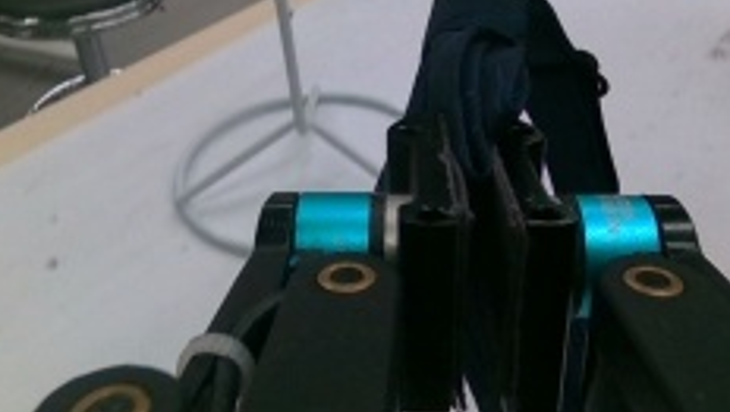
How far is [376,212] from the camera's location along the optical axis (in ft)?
0.29

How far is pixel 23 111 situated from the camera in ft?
5.49

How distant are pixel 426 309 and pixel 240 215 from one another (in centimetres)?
26.1

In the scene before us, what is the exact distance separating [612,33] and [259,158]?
26.3cm

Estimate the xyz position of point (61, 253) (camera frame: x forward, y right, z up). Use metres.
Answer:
(0.323, -0.139, -0.021)

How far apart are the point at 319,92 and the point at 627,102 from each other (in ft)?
0.60

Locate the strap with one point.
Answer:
[498, 29]

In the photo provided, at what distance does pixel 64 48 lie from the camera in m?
1.81

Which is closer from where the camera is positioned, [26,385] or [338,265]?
[338,265]

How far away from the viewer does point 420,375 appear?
0.286 ft

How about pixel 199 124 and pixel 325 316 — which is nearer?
pixel 325 316

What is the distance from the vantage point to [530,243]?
0.08m

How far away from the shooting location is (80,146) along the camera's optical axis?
0.39 m

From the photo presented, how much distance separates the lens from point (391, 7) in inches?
20.03

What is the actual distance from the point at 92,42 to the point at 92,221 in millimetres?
1012

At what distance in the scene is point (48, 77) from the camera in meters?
1.80

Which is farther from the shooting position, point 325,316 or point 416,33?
point 416,33

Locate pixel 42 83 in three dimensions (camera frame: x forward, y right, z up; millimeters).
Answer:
(1783, -837, 322)
